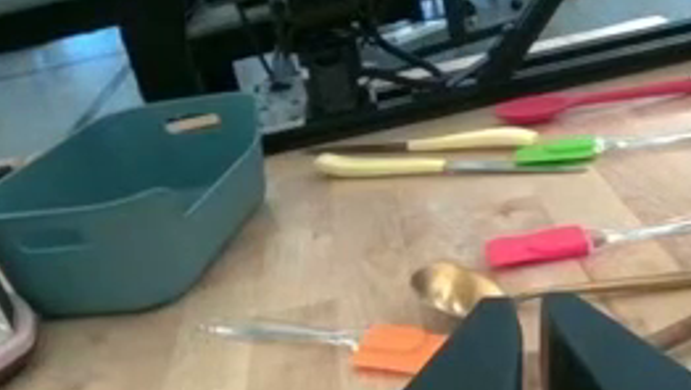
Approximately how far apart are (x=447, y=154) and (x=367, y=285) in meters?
0.201

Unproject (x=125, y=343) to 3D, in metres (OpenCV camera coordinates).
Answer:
(-0.127, 0.087, 0.520)

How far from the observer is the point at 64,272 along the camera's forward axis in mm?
543

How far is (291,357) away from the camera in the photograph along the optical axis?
18.16 inches

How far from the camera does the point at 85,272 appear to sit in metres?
0.539

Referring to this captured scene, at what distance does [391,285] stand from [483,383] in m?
0.427

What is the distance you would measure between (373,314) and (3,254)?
0.778 ft

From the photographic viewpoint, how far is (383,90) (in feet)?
2.678

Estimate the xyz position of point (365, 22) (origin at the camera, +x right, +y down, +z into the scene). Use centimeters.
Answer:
(1.9, -15.1, 74.5)

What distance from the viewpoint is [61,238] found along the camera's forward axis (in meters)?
0.529

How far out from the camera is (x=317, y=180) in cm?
69.5

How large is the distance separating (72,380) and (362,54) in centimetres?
42.8

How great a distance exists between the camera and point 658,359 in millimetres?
81

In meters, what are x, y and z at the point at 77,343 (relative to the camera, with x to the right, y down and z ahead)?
(-0.158, 0.089, 0.535)

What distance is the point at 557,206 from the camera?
0.545 m

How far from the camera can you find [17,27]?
112.6 cm
